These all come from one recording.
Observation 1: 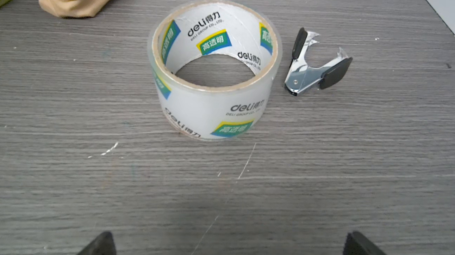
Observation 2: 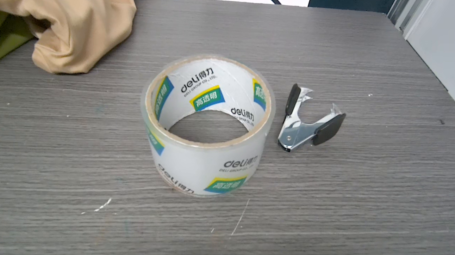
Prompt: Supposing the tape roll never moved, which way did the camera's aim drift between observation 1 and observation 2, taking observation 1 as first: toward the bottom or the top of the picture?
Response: The top.

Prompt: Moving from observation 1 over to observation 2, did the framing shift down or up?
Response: Up.

